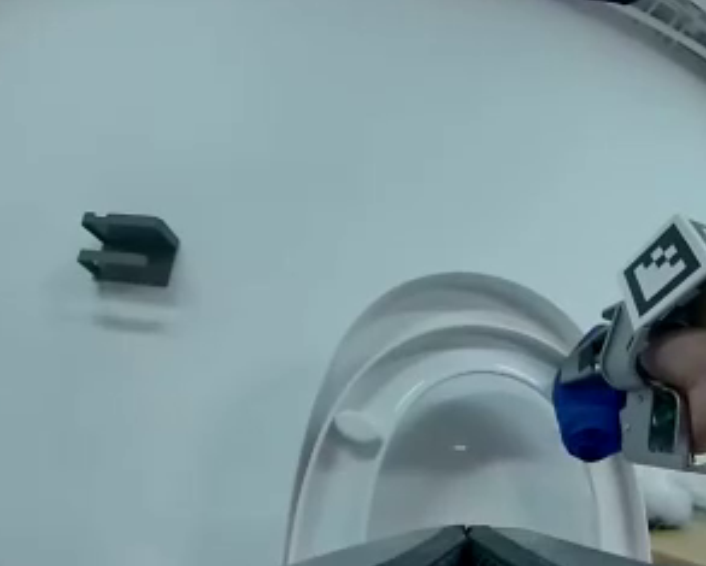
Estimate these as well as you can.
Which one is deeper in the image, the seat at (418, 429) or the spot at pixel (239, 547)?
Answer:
spot at pixel (239, 547)
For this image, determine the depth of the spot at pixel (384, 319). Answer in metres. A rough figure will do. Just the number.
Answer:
0.44
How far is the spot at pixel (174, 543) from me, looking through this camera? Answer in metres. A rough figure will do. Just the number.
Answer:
0.59
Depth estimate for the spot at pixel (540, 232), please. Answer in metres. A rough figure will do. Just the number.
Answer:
0.86
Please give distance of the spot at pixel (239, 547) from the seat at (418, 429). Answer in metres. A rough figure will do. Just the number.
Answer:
0.48
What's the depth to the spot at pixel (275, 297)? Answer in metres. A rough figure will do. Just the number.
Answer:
0.76
